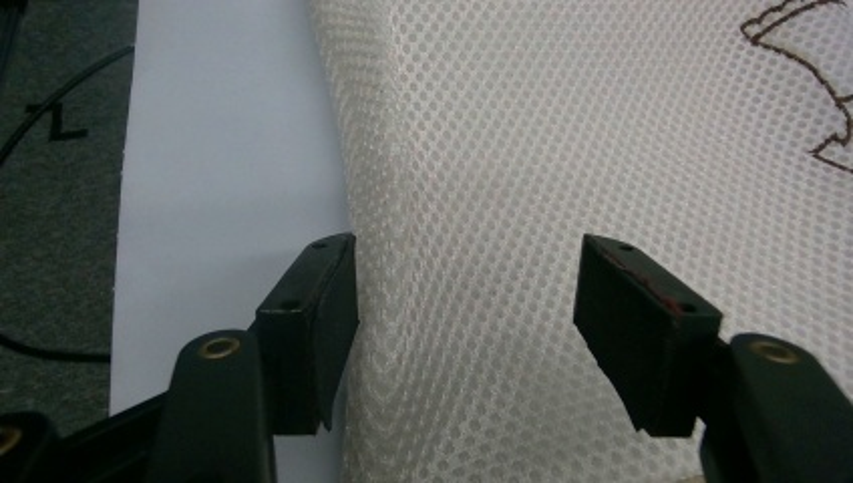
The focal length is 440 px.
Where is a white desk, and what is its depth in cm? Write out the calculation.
Pixel: (220, 172)
Edges: (121, 202), (344, 214)
Size in pixels = √((344 − 121)² + (214 − 202)²) = 223 px
Actual size ≈ 6.8 cm
Distance from the camera = focal length × actual size / size in pixels = 440 × 6.8 / 223 = 13.4 cm
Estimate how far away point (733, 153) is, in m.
0.160
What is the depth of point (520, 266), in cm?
13.5
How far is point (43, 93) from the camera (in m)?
0.934
